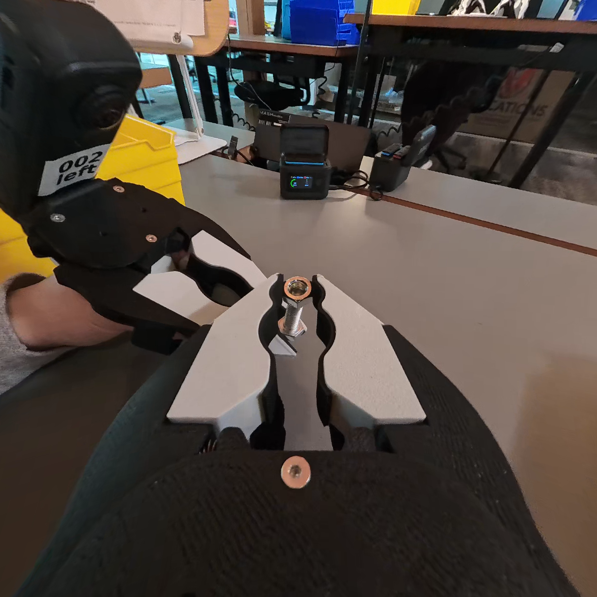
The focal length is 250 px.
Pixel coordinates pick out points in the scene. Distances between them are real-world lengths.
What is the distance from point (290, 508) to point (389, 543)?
0.056 ft

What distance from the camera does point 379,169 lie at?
16.33 inches

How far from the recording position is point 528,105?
5.756ft

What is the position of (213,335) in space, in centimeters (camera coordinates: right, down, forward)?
(-3.1, 1.4, 9.0)

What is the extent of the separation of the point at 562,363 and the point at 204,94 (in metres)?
2.320

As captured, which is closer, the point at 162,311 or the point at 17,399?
the point at 162,311

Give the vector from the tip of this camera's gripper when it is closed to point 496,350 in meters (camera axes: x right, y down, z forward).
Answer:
(0.178, 0.060, 0.071)

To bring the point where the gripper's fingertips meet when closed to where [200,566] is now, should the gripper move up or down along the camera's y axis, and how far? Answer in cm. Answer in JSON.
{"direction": "down", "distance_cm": 5.5}

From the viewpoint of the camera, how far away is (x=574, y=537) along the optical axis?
143 mm

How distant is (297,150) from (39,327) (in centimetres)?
37.8

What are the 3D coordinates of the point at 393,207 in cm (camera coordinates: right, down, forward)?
(15.0, -14.3, 39.5)

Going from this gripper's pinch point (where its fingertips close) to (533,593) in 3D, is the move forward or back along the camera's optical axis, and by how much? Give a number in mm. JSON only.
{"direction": "back", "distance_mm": 116}

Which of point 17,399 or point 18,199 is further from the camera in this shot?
point 17,399

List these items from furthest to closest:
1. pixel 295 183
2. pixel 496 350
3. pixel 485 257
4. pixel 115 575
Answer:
pixel 295 183, pixel 485 257, pixel 496 350, pixel 115 575

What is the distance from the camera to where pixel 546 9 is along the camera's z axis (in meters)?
1.952

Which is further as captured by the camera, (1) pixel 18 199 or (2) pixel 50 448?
(2) pixel 50 448

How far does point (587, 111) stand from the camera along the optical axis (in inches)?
106.58

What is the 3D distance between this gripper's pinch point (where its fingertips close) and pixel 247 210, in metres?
0.262

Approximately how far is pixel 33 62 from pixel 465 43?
1.718 metres

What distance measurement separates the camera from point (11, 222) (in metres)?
0.211

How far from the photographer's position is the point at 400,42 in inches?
46.51

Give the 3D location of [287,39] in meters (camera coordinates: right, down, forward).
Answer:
(-0.072, -1.650, 1.599)

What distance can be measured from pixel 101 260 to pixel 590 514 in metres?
0.315

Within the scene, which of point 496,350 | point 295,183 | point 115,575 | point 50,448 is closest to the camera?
point 115,575

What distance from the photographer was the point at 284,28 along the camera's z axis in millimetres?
1601

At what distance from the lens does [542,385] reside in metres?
0.204

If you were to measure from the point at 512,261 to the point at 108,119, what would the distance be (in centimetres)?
40.8
